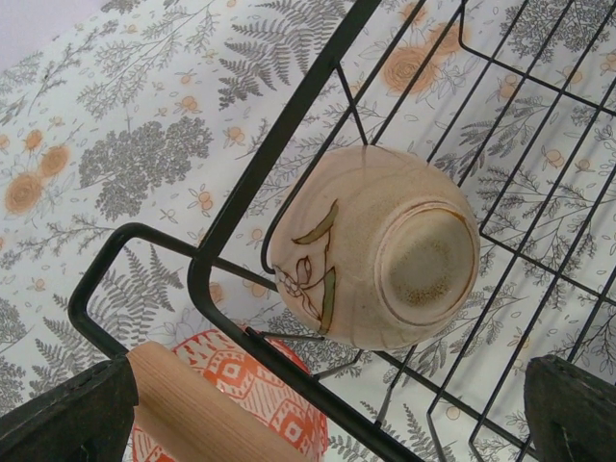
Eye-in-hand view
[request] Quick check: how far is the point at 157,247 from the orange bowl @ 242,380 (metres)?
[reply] The distance is about 0.130m.
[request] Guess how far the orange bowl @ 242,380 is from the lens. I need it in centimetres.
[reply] It's 28.5cm away.
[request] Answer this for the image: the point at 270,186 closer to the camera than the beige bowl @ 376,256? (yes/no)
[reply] no
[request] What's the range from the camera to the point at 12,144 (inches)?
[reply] 16.2in or so.
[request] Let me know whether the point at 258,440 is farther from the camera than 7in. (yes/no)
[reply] no
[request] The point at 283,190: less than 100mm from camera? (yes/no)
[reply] no
